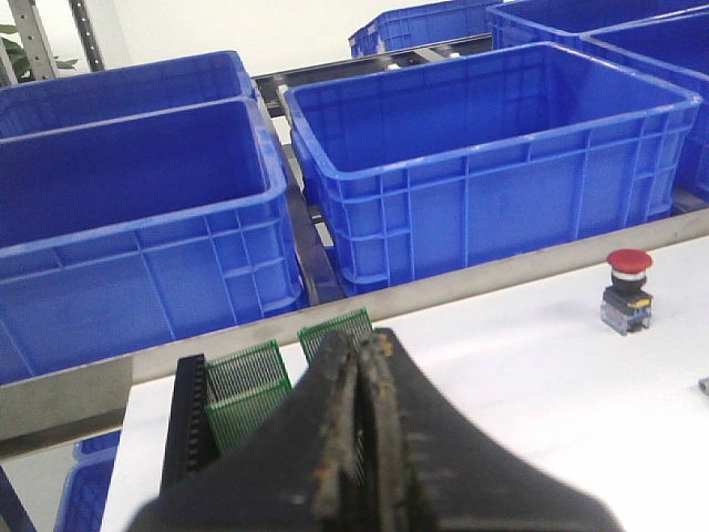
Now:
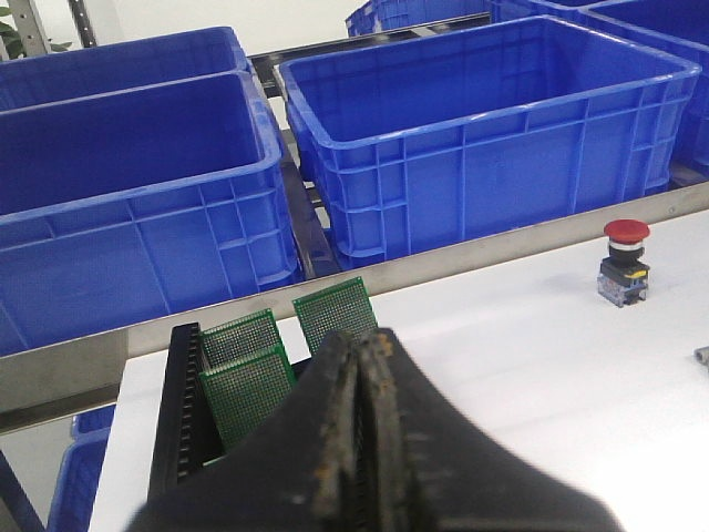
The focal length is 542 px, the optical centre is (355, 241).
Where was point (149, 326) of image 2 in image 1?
[154, 353]
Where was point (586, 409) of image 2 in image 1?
[591, 442]
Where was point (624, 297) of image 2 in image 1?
[627, 325]
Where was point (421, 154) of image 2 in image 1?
[424, 183]
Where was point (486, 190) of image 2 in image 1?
[489, 217]
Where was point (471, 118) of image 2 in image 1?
[473, 148]
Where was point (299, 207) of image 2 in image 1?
[303, 232]
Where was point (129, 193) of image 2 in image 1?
[136, 224]
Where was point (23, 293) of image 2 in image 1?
[30, 321]
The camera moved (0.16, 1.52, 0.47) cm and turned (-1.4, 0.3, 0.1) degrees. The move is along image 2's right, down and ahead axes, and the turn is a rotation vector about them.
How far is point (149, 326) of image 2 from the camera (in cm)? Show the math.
In image 1: (154, 353)
Lens distortion: small
With the camera's turn undone = (154, 353) rotated by (1.4, -0.3, -0.1) degrees = (152, 340)
Parallax in y = 340 - 326 = 14 px
Pixels from centre = 340 - 241 = 99 px
Depth = (focal length * move down - pixels from centre * move ahead) / parallax = (542 * 1.52 - 99 * 0.47) / 14 = (823.84 - 46.53) / 14 = 777.31 / 14 = 55.5 cm
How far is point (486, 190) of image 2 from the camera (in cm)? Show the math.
In image 1: (489, 217)
Lens distortion: small
With the camera's turn undone = (489, 217) rotated by (1.4, -0.3, -0.1) degrees = (486, 204)
Parallax in y = 204 - 190 = 14 px
Pixels from centre = 204 - 241 = -37 px
Depth = (focal length * move down - pixels from centre * move ahead) / parallax = (542 * 1.52 - (-37) * 0.47) / 14 = (823.84 - (-17.39)) / 14 = 841.23 / 14 = 60.1 cm
